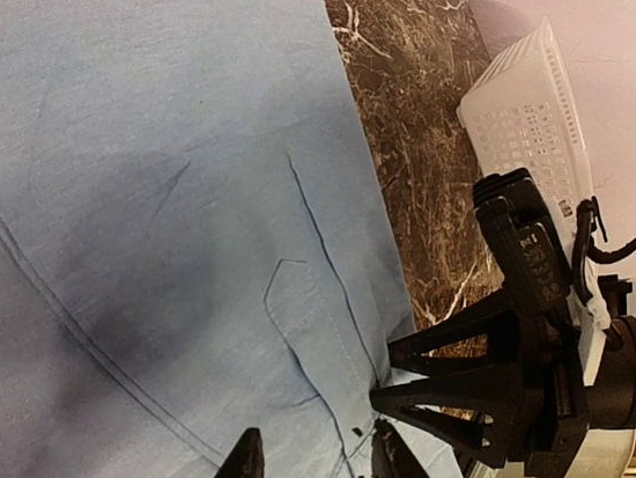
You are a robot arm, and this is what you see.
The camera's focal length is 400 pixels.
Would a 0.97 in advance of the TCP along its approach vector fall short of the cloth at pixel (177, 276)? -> yep
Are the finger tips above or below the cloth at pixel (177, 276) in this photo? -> below
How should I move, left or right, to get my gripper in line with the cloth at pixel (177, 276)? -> left
